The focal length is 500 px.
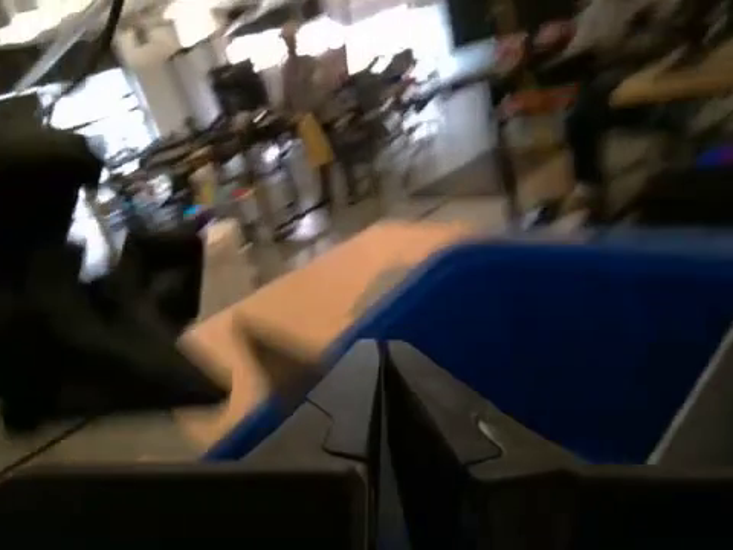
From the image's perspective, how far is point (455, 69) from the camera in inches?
96.45

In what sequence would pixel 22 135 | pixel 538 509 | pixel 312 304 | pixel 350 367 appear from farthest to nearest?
1. pixel 312 304
2. pixel 22 135
3. pixel 350 367
4. pixel 538 509

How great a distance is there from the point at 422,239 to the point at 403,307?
80.0cm

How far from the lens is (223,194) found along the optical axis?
3.29 m

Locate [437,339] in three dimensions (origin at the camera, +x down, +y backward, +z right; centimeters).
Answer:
(5.4, -42.0, 5.9)

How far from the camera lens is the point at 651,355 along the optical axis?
362mm

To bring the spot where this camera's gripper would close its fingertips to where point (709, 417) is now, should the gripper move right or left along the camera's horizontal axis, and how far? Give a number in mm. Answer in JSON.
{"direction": "right", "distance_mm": 171}

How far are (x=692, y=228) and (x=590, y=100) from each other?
923 mm

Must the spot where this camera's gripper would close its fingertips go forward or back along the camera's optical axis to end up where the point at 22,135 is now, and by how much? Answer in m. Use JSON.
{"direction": "forward", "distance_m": 0.072}

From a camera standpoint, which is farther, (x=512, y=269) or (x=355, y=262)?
(x=355, y=262)

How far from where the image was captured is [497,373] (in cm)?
45.7

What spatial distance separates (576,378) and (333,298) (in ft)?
2.09

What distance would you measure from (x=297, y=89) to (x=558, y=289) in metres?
4.42

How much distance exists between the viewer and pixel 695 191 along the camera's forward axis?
5.366 feet

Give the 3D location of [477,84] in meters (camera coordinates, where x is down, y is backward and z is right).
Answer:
(-0.926, -2.458, 0.535)

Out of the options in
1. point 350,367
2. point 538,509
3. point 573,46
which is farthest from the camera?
point 573,46

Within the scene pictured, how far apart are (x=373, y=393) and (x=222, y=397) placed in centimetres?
11.9

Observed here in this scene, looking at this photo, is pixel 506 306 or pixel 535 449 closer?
pixel 535 449

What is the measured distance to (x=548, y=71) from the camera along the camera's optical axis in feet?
7.41

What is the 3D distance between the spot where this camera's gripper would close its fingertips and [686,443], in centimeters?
21.2

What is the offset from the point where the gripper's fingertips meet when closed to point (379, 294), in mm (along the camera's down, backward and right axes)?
(18, -858, 21)

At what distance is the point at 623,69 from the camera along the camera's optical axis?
7.158 feet

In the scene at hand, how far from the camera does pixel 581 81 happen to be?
2.27 meters

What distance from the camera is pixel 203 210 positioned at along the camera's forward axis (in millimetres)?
3298

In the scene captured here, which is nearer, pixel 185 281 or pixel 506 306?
pixel 185 281

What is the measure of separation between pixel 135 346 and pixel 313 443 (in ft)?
0.46

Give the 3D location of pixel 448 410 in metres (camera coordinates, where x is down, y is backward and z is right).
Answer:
(0.020, -0.074, 0.012)
